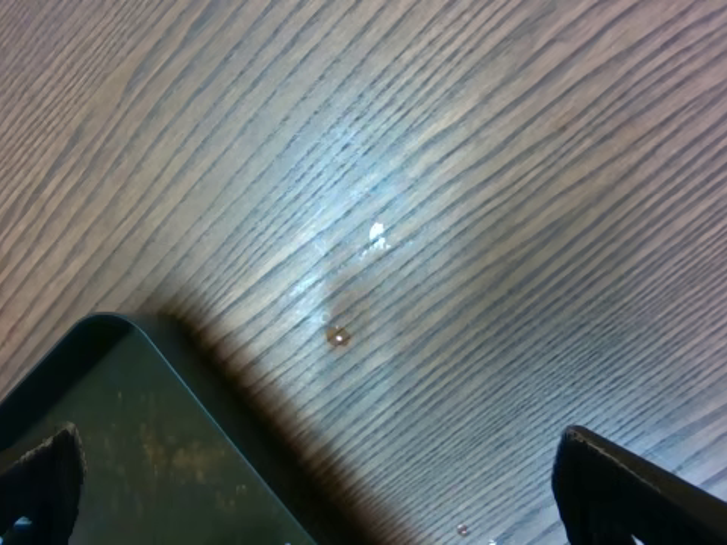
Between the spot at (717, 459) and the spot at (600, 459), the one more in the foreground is the spot at (600, 459).
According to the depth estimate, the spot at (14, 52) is 0.237 m from the camera.
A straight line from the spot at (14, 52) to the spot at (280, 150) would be 0.155 m long.
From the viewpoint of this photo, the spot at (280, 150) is 0.225 m away.
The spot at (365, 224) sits 0.223 m from the camera.
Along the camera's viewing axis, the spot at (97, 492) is 0.249 m out.
